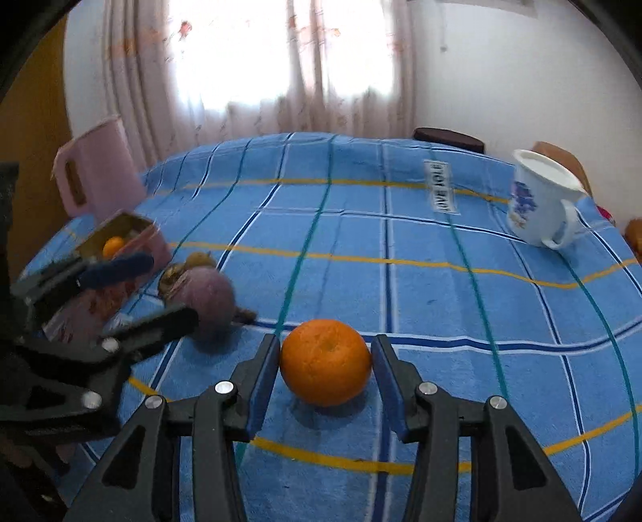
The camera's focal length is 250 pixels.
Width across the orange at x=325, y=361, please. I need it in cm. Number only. 4.3
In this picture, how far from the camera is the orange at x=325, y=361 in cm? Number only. 10.4
